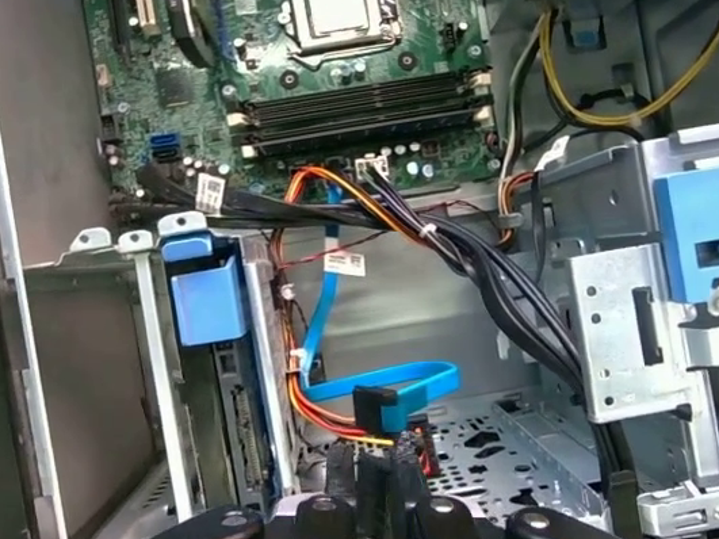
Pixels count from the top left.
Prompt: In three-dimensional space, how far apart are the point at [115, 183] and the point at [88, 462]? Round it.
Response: Approximately 7 inches.

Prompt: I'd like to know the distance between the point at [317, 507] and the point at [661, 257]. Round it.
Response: ~6 inches

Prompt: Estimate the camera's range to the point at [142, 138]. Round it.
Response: The camera is 13 inches from the point at [142, 138].

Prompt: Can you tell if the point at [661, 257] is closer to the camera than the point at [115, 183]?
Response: Yep.

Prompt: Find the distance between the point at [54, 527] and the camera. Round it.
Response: 7 inches.

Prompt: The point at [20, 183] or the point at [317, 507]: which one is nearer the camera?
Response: The closer one is the point at [317, 507].

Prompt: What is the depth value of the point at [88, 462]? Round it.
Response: 10 inches.

